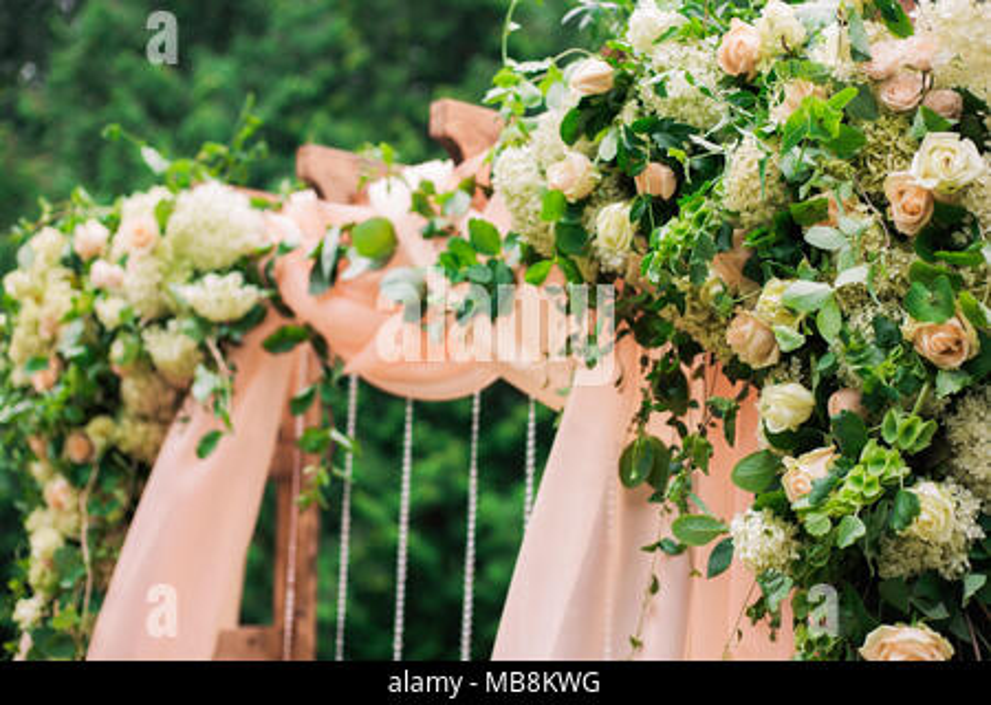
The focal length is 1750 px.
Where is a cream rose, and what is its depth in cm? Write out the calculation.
Pixel: (906, 644)
Edges: (864, 644), (952, 646)
Size in pixels = sqrt((952 - 864)^2 + (646 - 644)^2) = 88 px
Real size: about 7.1 cm
Distance = focal length * real size / size in pixels = 1750 * 7.1 / 88 = 141.2 cm
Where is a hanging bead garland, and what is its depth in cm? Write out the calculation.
Pixel: (346, 523)
Edges: (338, 659), (353, 375)
Size in pixels = sqrt((353 - 338)^2 + (659 - 375)^2) = 284 px
Real size: about 39.8 cm
Distance = focal length * real size / size in pixels = 1750 * 39.8 / 284 = 245.2 cm
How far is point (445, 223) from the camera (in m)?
2.02
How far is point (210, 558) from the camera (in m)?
2.25
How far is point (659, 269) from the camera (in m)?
1.55
